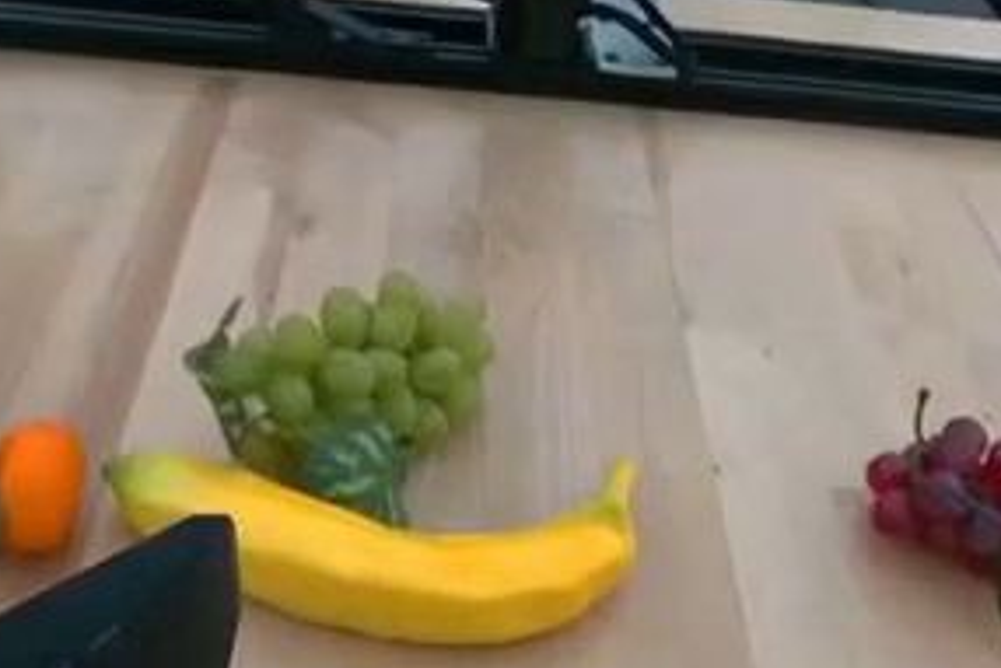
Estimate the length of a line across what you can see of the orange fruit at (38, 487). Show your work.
Actual span: about 4.4 cm
Opposite edges: (38, 421), (38, 554)
Span in pixels = 554 - 421 = 133 px
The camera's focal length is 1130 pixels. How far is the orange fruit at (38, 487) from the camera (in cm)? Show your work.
Depth = focal length * actual span / span in pixels = 1130 * 4.4 / 133 = 37.4 cm
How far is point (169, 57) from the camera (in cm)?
65.3
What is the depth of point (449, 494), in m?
0.431
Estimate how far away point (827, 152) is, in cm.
66.5
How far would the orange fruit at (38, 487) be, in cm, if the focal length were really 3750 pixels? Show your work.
Depth = focal length * actual span / span in pixels = 3750 * 4.4 / 133 = 124.1 cm
